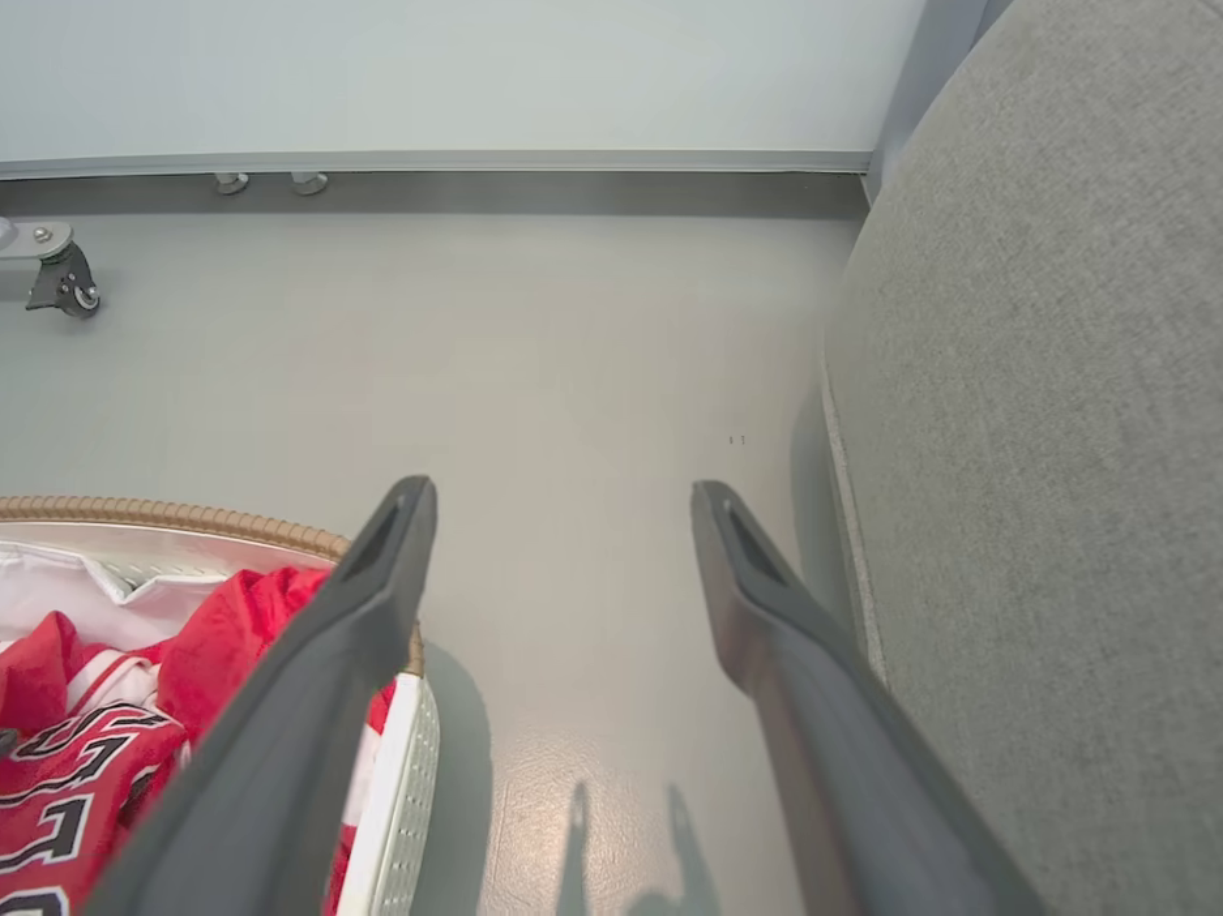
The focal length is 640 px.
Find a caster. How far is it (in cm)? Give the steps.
Pixel: (51, 270)
Edge pixels: (62, 310), (74, 242)
Size in the image = √((74 − 62)² + (310 − 242)²) = 69 px
Actual size ≈ 6.4 cm
Depth = focal length × actual size / size in the image = 640 × 6.4 / 69 = 59.4 cm
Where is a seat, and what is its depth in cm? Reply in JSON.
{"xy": [1115, 367], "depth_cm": 15.4}
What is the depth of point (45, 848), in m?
0.224
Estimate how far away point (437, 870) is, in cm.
33.5
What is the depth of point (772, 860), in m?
0.328
